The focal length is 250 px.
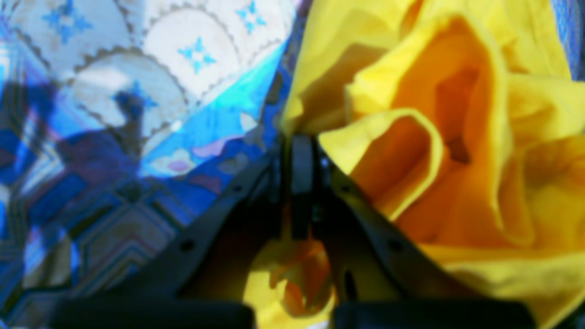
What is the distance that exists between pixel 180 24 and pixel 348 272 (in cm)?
10.8

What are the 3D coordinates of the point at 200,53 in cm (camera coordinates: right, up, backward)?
(-3.9, 4.5, -9.9)

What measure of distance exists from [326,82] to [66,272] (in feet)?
0.430

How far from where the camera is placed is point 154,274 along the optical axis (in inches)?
2.16

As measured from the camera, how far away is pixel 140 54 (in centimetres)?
8.9

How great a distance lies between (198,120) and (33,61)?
5.1cm

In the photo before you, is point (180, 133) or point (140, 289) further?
point (180, 133)

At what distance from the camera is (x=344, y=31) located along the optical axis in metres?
0.121

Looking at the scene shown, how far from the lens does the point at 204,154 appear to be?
0.108 meters

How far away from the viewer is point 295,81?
4.61 inches

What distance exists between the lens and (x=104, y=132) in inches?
3.45

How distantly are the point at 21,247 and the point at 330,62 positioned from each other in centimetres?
13.9

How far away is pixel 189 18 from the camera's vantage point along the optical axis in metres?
0.094

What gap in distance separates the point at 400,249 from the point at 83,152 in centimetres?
10.7

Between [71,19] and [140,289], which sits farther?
[71,19]

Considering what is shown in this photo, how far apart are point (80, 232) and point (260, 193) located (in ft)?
0.224

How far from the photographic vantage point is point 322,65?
11.8cm

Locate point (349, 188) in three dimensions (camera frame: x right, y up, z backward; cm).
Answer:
(1.8, -0.8, -8.7)

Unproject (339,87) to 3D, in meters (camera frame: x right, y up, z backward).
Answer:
(0.021, 0.040, -0.125)

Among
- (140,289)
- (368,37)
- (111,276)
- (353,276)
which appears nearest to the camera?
(140,289)

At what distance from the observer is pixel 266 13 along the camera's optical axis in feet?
0.360

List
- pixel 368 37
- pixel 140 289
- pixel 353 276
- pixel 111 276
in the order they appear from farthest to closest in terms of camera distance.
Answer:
1. pixel 368 37
2. pixel 111 276
3. pixel 353 276
4. pixel 140 289

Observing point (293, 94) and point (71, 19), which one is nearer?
point (71, 19)
